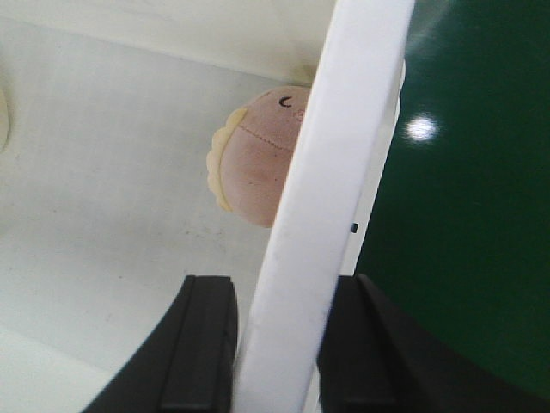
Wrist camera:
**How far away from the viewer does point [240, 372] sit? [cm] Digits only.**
8.6

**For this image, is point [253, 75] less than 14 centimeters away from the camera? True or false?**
false

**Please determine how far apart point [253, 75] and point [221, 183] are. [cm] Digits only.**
9.9

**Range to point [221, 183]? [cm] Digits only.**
28.1

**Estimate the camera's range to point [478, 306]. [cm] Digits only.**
32.7

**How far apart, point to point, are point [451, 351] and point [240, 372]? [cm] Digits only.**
4.1

